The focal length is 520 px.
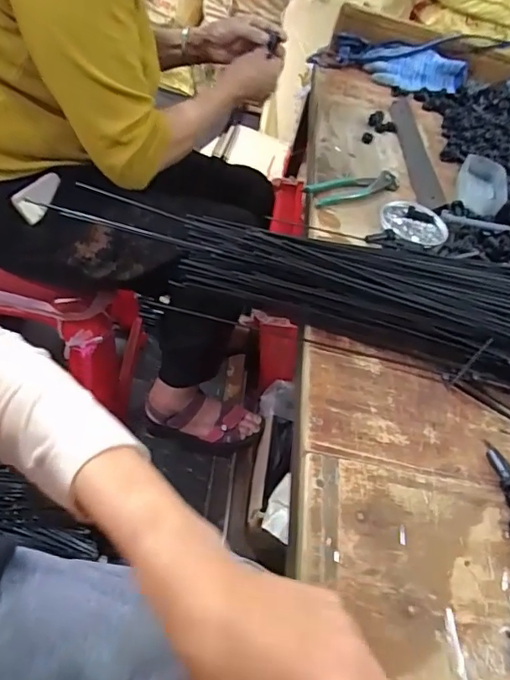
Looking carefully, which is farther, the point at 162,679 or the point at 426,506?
the point at 426,506

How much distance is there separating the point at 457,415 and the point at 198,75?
191.8 cm

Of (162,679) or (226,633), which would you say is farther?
(162,679)

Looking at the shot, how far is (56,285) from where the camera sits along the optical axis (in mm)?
859

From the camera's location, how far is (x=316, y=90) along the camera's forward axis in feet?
3.10

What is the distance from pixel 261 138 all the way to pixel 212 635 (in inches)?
71.50

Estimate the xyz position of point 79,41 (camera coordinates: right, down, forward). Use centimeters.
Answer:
(-20.0, -33.9, 59.3)

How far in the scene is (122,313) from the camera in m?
1.33

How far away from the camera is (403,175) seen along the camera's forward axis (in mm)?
796

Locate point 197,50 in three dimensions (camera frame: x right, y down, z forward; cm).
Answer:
(-9.8, -49.5, 89.2)

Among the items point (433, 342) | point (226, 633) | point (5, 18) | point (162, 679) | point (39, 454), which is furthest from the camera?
point (5, 18)

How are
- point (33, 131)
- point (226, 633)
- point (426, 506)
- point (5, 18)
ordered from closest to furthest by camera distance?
point (226, 633) → point (426, 506) → point (5, 18) → point (33, 131)

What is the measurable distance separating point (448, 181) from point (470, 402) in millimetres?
452

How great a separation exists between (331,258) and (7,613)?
420 millimetres

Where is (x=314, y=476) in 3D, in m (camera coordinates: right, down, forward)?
(0.050, 0.115, 0.438)

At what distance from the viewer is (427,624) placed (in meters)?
0.38

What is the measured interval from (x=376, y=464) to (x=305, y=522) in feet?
0.28

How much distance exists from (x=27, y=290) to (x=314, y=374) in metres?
0.58

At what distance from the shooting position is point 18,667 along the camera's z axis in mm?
386

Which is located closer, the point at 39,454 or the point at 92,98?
the point at 39,454

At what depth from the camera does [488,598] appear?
15.87 inches

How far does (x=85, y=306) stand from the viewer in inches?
34.77

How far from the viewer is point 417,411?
0.50 m
